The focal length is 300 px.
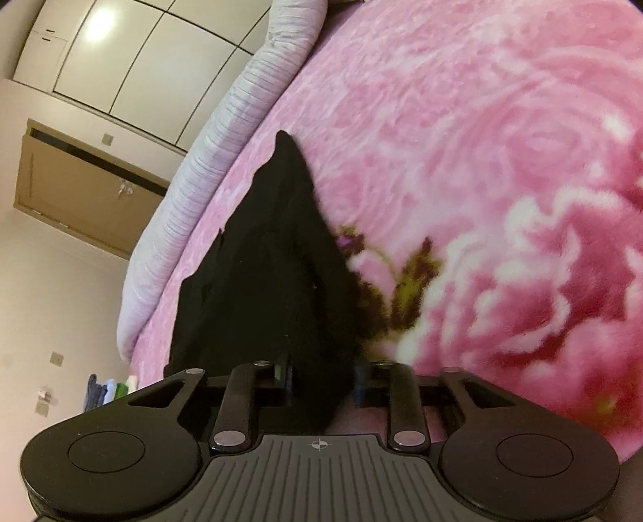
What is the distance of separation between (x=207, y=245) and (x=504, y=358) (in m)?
0.648

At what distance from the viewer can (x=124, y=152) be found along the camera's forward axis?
187.8 centimetres

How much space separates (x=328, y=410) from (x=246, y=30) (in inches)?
89.98

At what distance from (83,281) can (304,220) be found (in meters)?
2.571

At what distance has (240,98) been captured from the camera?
0.691 metres

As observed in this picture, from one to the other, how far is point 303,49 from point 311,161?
50.5 cm

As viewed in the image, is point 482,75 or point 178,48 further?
point 178,48

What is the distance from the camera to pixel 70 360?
1.486 m

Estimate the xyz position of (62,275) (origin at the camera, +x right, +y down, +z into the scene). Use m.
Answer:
(-2.066, 0.078, 1.808)

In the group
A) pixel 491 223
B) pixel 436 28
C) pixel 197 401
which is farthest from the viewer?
pixel 436 28

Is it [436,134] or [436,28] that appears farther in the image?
[436,28]

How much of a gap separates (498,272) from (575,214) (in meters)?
0.042

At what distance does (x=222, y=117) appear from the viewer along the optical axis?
735 mm

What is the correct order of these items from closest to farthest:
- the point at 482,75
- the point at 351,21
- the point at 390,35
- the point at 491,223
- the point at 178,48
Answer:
the point at 491,223, the point at 482,75, the point at 390,35, the point at 351,21, the point at 178,48

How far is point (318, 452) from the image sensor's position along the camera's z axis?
5.3 cm

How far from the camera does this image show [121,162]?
191.1cm

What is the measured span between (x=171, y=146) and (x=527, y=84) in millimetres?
2363

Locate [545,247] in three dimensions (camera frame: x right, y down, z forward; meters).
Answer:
(0.086, -0.007, 0.095)

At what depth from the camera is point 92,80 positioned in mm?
1477

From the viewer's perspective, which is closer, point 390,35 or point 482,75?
point 482,75

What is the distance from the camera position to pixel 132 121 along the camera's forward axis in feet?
5.840

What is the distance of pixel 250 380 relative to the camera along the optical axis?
84mm

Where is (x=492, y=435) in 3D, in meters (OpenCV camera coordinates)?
(0.038, 0.038, 0.051)
